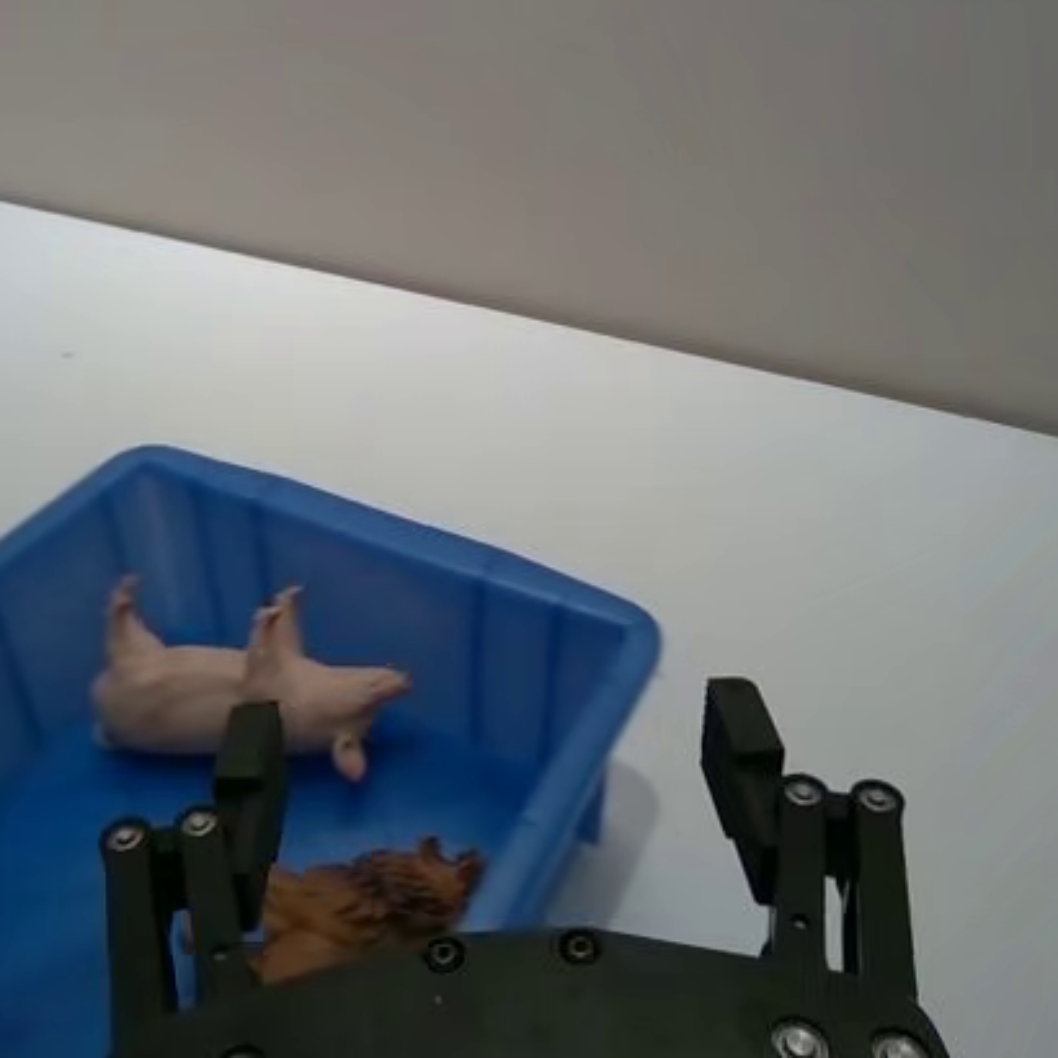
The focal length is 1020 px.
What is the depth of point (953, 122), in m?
0.41
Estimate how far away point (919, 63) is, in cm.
40.8
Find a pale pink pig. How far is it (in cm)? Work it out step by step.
Location: (163, 698)
Endpoints: (109, 654), (398, 695)
Span in the image = √((398 - 109)² + (695 - 654)²) = 292 px
Actual span ≈ 8.3 cm
Distance from the camera = focal length × actual span / span in the image = 1020 × 8.3 / 292 = 29.0 cm
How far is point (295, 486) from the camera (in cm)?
30.4
